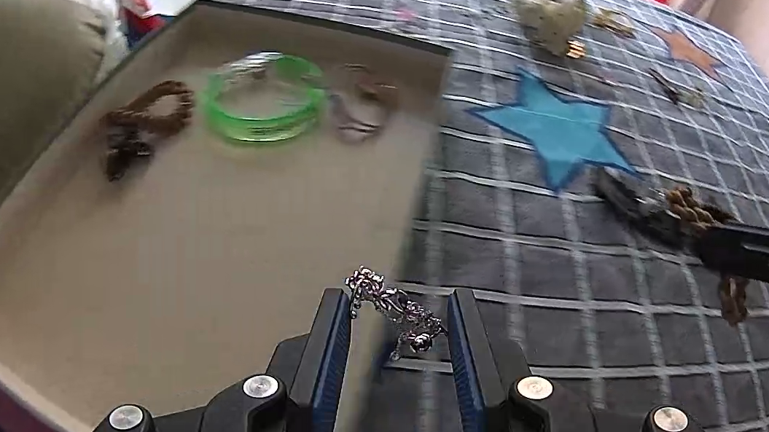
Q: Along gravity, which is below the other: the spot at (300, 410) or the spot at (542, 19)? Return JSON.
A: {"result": "spot at (542, 19)"}
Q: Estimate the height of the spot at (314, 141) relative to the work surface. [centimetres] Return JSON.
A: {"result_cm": 0.0}
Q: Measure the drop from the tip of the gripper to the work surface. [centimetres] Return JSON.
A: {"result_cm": 7.3}
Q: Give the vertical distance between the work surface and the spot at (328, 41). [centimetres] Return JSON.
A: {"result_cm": 2.2}
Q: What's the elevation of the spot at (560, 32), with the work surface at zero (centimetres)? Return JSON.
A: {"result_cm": 2.4}
